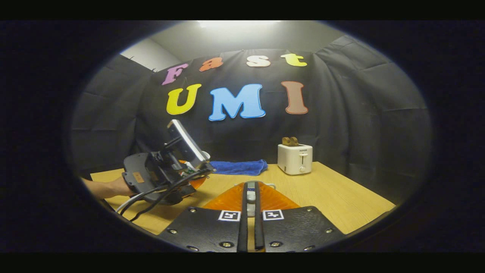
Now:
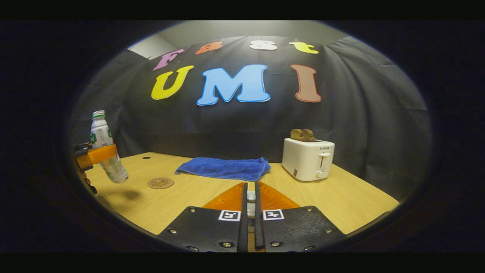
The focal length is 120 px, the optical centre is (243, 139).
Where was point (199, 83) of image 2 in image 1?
[209, 102]
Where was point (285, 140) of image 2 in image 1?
[278, 146]
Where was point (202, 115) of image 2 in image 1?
[213, 129]
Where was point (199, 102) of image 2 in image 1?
[211, 118]
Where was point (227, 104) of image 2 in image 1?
[233, 119]
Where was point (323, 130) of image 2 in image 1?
[311, 136]
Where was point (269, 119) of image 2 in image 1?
[266, 130]
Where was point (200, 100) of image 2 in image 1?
[211, 116]
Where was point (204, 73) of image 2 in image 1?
[211, 92]
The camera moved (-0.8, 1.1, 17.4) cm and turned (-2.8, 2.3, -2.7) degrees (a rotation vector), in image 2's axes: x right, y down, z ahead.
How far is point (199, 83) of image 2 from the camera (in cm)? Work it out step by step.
Match in image 1: (209, 102)
Lens distortion: too large to triangulate
Depth by eye ≈ 57.4 cm
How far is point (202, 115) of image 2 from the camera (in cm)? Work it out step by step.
Match in image 1: (213, 129)
Lens distortion: small
With the camera's turn undone = (213, 129) rotated by (2.8, -2.3, 2.7) degrees = (208, 121)
Shift in x = 208 - 202 = 6 px, too small to triangulate
Depth by eye ≈ 57.9 cm
